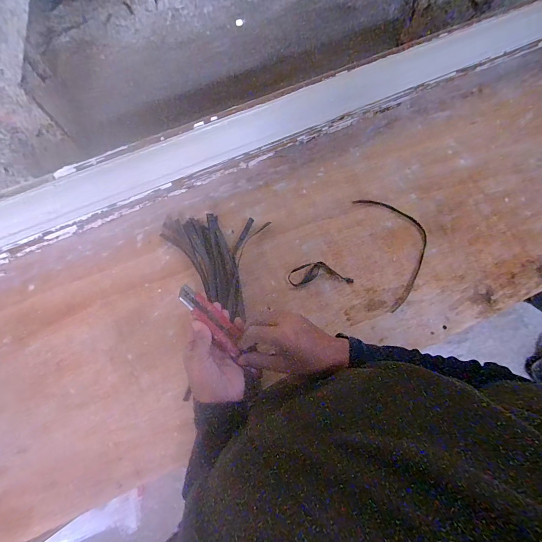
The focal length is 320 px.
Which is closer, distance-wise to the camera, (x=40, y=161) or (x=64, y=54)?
(x=40, y=161)

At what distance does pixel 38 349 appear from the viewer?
0.551 meters

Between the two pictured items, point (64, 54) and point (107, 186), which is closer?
point (107, 186)

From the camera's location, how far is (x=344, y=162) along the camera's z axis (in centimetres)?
68.0

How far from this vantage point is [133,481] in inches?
19.71

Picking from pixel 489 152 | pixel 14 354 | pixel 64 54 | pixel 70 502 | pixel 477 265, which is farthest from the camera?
pixel 64 54

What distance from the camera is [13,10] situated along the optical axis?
0.978m

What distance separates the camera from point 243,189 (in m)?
0.656

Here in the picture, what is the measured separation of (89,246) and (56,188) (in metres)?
0.115

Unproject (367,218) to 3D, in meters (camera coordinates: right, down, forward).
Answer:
(0.189, -0.102, 0.629)

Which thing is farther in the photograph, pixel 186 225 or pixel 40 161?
pixel 40 161

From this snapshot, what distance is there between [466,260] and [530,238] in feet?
0.456

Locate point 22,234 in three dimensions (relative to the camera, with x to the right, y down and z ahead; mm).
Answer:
(-440, -65, 568)

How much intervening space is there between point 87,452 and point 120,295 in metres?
0.254

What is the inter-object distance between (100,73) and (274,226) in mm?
1897

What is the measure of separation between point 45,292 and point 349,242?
1.875 ft

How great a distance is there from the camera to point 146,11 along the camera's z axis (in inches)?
76.99

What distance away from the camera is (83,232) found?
2.074 feet

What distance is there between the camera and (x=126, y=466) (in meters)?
0.507

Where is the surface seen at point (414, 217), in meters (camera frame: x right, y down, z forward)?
(0.285, -0.107, 0.638)

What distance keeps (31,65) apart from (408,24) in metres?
2.176

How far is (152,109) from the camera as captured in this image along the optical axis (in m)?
1.880

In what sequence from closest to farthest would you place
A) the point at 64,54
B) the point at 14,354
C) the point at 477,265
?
the point at 14,354, the point at 477,265, the point at 64,54
